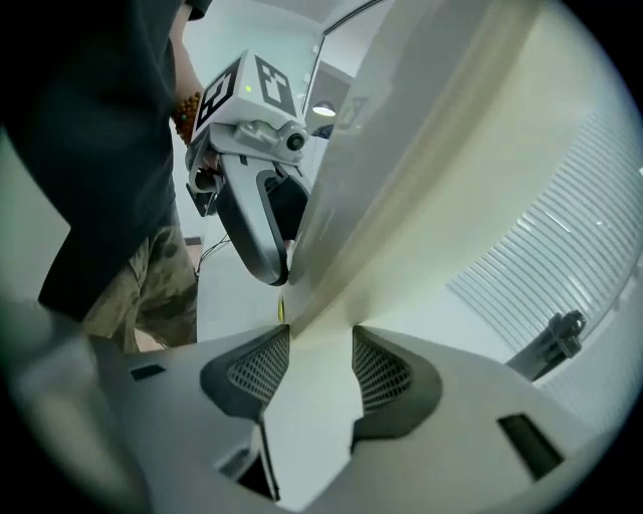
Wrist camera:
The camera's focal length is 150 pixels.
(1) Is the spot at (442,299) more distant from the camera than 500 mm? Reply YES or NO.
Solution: NO
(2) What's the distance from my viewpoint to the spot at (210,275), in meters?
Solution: 0.247 m, roughly.
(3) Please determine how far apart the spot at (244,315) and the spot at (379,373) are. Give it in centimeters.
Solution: It's about 21.4 cm.
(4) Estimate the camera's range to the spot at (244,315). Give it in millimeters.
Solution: Around 216 mm.
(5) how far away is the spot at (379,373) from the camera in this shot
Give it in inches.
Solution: Looks like 2.9 in.
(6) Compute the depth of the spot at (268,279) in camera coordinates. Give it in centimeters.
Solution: Depth: 8.8 cm.
